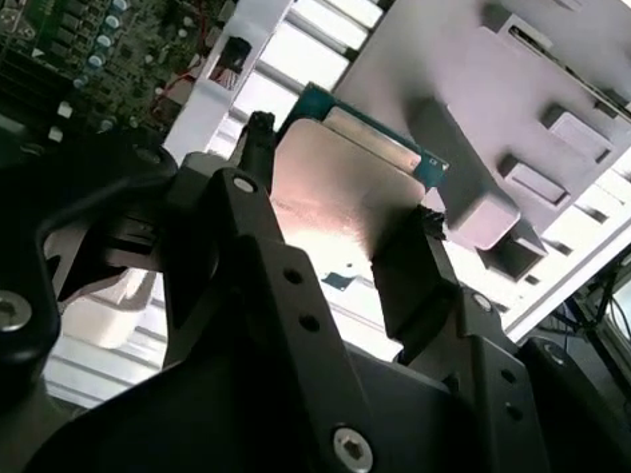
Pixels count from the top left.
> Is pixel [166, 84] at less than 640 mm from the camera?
Yes
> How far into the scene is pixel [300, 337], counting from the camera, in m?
Approx. 0.074 m
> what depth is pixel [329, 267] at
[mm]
Approx. 158 mm
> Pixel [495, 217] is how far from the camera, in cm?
Approx. 27.3 cm
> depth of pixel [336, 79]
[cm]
Approx. 37.7 cm
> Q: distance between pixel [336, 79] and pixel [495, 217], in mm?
Approx. 164 mm
